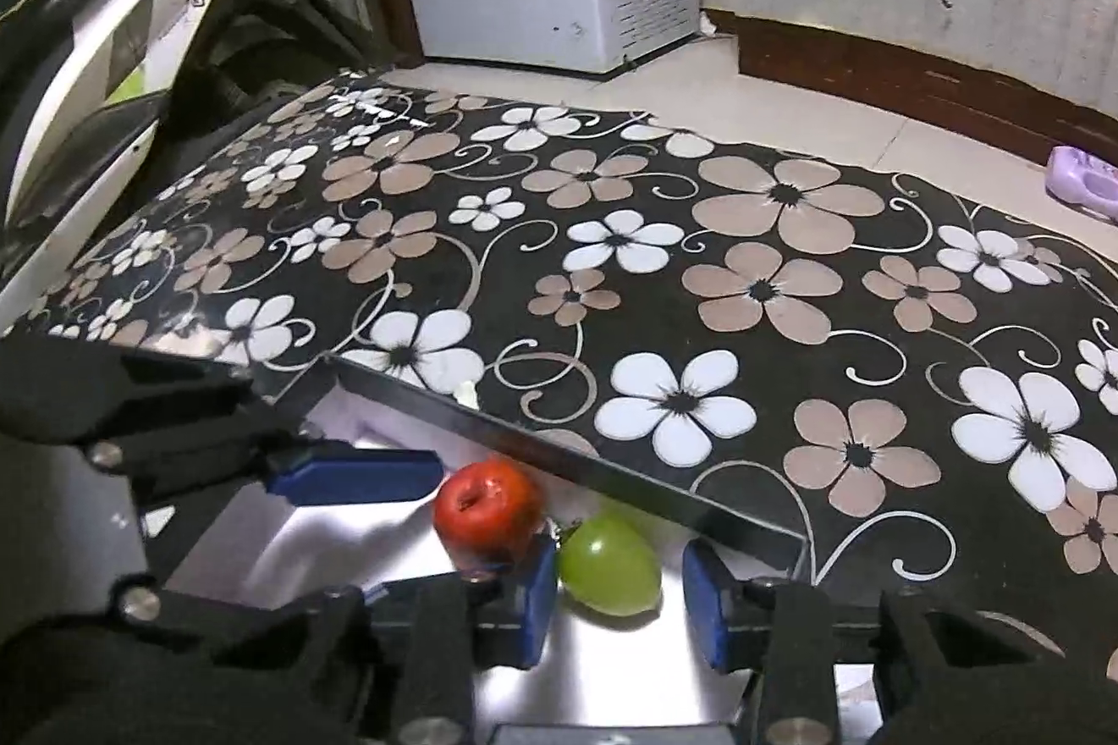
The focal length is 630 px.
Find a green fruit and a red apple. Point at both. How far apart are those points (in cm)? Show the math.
Green fruit: at (610, 564), depth ≈ 16.9 cm
Red apple: at (487, 511), depth ≈ 17.3 cm
Offset across the image ≈ 3.7 cm
Depth offset = 17.3 - 16.9 = 0.4 cm
Distance = √(offset across the image² + depth offset²) = √(3.7² + 0.4²) = 3.7 cm
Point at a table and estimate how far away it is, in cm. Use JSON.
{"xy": [775, 286], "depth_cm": 27.6}
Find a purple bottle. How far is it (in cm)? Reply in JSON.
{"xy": [1100, 185], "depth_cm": 102.4}
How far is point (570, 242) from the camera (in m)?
0.31
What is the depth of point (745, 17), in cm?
146.6
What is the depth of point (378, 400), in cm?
21.0
